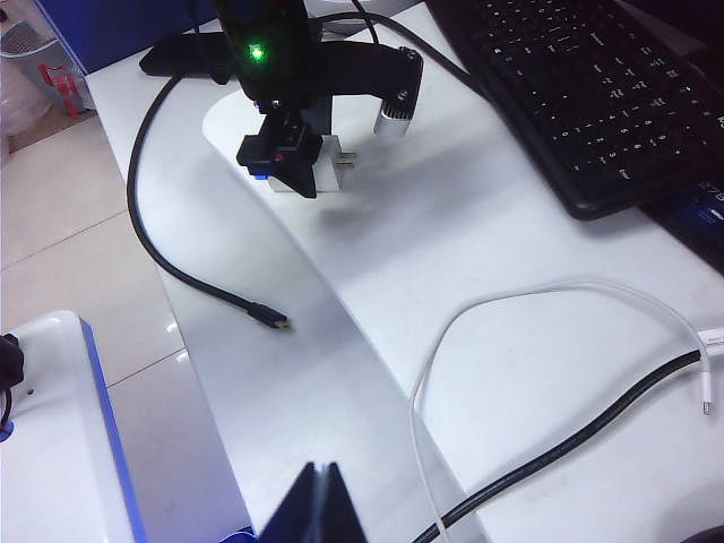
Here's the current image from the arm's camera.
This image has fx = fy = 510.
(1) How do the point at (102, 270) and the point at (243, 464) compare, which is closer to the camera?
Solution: the point at (243, 464)
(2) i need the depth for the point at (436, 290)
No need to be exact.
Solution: 16 inches
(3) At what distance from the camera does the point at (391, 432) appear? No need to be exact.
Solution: 15 inches
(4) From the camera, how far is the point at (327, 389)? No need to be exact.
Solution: 16 inches
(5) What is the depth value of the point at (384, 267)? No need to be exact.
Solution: 17 inches
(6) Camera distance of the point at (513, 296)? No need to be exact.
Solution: 15 inches
